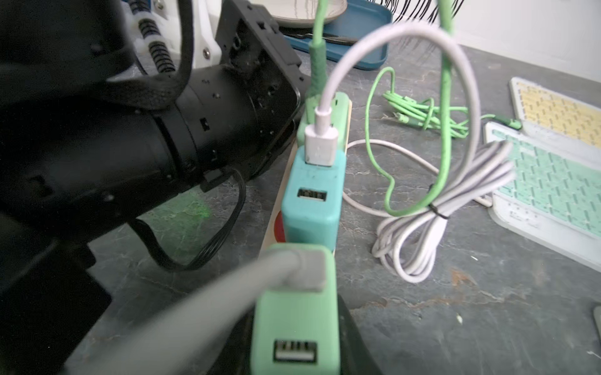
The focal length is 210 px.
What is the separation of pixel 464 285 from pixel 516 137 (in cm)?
21.6

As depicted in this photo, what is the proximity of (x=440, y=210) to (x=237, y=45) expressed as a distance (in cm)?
15.2

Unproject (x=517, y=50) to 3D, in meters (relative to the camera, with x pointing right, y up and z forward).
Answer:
(0.441, 0.253, 0.414)

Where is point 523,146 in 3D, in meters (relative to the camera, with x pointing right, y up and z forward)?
(0.277, 0.046, 0.253)

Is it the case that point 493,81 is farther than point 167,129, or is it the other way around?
point 493,81

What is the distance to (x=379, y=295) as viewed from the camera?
152mm

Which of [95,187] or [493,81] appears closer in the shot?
[95,187]

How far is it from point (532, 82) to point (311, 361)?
51.6 centimetres

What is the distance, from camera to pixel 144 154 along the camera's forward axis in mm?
84

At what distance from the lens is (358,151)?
0.222 meters

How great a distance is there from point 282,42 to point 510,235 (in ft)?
0.813

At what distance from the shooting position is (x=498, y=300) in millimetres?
161

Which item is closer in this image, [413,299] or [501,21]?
[413,299]

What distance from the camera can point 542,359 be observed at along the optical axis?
0.144 m

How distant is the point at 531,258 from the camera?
0.183 metres

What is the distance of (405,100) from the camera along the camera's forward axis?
0.238m

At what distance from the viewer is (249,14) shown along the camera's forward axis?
0.109 meters
